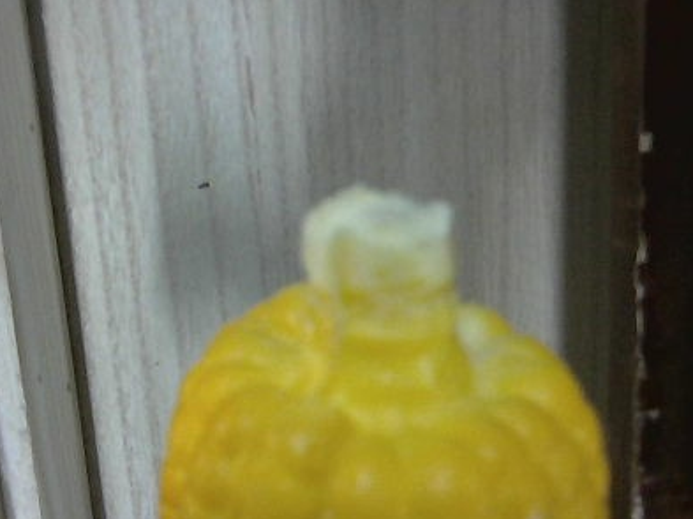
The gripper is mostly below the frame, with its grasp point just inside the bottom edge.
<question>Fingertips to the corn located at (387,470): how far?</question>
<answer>Close to 2.3 inches.</answer>
